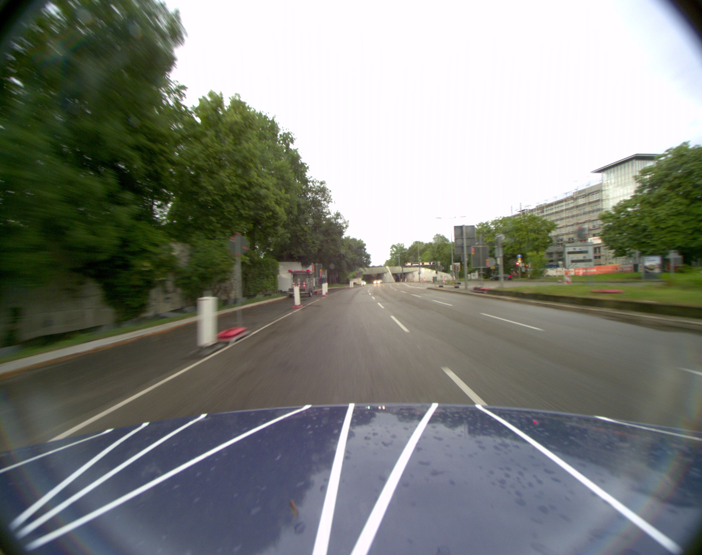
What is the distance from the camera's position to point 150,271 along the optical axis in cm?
1040

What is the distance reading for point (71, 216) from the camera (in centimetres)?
812

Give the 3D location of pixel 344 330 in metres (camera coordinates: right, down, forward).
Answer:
(-0.25, 1.65, 8.13)

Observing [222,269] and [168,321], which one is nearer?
[168,321]

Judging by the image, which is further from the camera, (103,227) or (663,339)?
(103,227)

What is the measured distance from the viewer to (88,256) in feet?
29.5

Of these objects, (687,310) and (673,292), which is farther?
(673,292)

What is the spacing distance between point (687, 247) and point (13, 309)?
5517 centimetres

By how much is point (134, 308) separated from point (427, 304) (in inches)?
593

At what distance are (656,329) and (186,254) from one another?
61.0 ft

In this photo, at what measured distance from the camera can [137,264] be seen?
34.2 feet

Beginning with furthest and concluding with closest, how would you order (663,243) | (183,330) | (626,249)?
1. (626,249)
2. (663,243)
3. (183,330)

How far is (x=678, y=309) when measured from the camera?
717 cm

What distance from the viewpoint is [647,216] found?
1253 inches

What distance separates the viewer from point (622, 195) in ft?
166

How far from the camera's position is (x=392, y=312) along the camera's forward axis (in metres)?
12.7

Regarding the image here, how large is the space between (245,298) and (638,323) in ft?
68.5

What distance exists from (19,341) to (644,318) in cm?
2047

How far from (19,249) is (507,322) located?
1533 centimetres

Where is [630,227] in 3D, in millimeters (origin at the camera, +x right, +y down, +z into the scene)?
(37175, -7012, 33006)

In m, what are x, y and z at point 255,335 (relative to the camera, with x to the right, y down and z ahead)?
(-3.08, 1.76, 7.83)

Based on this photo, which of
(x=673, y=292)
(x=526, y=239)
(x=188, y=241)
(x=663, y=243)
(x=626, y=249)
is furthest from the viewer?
(x=526, y=239)

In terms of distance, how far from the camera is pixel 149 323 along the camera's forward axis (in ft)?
31.2
